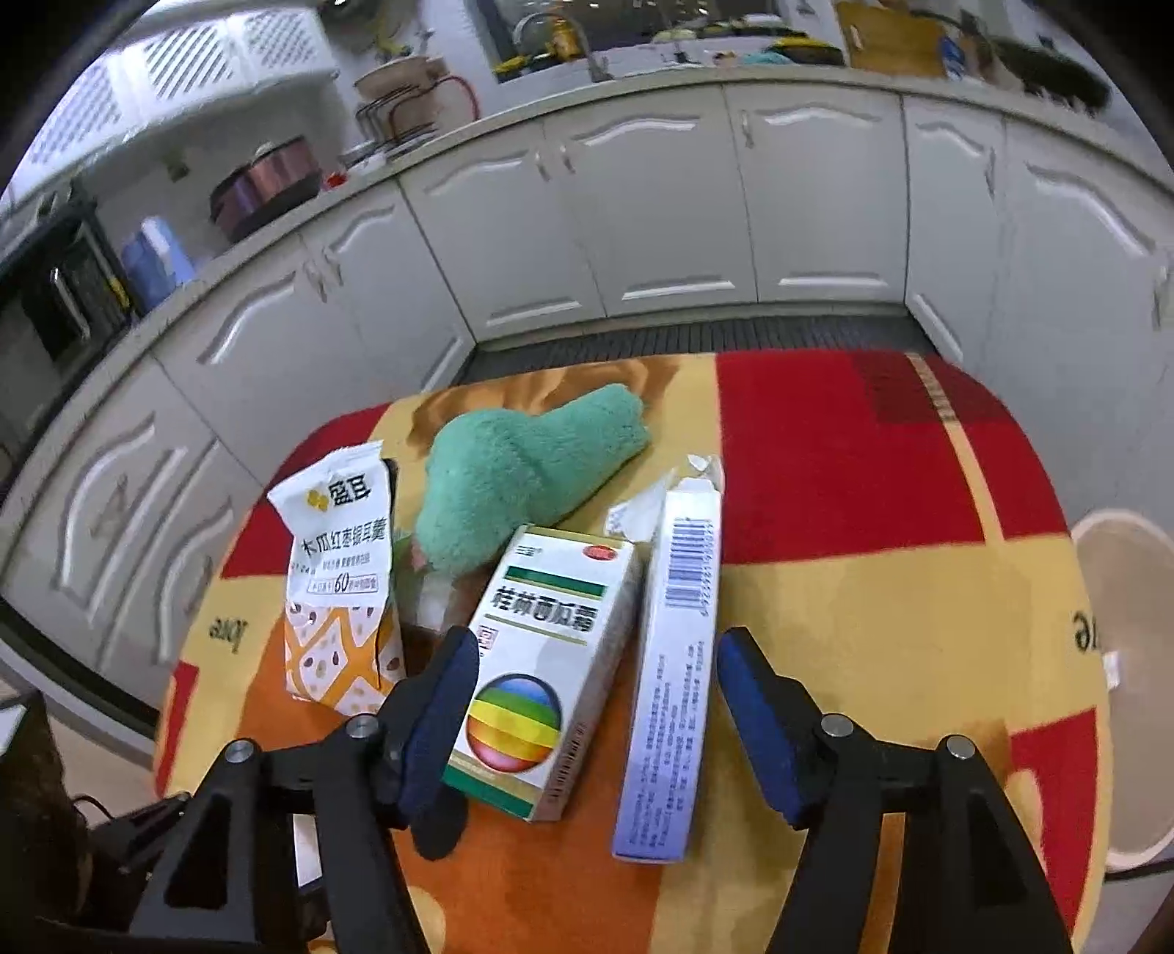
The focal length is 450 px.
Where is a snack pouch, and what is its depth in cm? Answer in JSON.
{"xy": [342, 580], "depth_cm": 17.5}
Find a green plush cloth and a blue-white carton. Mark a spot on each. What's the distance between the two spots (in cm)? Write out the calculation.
Green plush cloth: pixel (514, 478), depth ≈ 16.9 cm
Blue-white carton: pixel (672, 690), depth ≈ 11.1 cm
Gap in the image plane ≈ 7.8 cm
Depth gap = 16.9 − 11.1 = 5.8 cm
Total distance = √(gap in the image plane² + depth gap²) = √(7.8² + 5.8²) = 9.7 cm
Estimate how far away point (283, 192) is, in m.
0.677
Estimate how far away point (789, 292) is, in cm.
108.7
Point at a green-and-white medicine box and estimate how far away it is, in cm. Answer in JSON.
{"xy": [547, 676], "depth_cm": 14.0}
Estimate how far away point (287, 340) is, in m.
0.712
